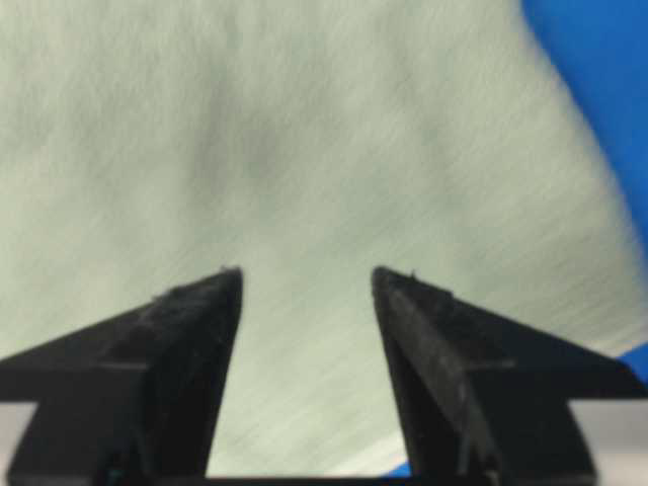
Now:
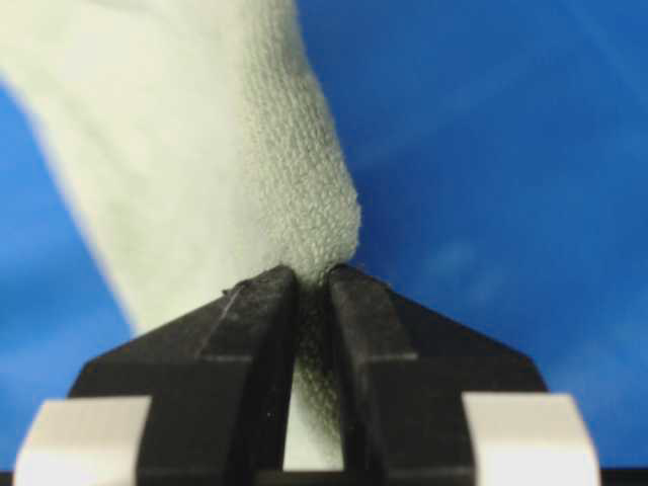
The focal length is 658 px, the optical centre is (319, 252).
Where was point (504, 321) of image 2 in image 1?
[575, 51]
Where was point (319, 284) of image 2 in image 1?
moved
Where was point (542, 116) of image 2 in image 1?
out of view
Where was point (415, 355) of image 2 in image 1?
on the gripper
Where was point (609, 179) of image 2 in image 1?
out of view
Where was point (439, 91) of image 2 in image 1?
out of view
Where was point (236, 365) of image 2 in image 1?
on the gripper
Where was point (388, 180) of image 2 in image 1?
out of view
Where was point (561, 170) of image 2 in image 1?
out of view
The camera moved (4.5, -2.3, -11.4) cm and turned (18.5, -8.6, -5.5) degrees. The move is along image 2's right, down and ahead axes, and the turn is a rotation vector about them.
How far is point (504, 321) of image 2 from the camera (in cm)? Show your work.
Same point in image 1: (575, 51)
Lens distortion: small
Corrected for the turn = (575, 51) rotated by (-18.5, 8.6, 5.5) degrees = (693, 294)
Disparity in x = 693 − 504 = 189 px
Pixels from centre = 693 − 319 = 374 px
Depth = (focal length × move right − pixels from centre × move ahead) ÷ disparity = (658 × 4.5 − 374 × (-11.4)) ÷ 189 = (2961 − (-4263.6)) ÷ 189 = 7224.6 ÷ 189 = 38.2 cm
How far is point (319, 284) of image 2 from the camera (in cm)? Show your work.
Same point in image 1: it moved, so can't triangulate
Depth by eye ≈ 14.4 cm
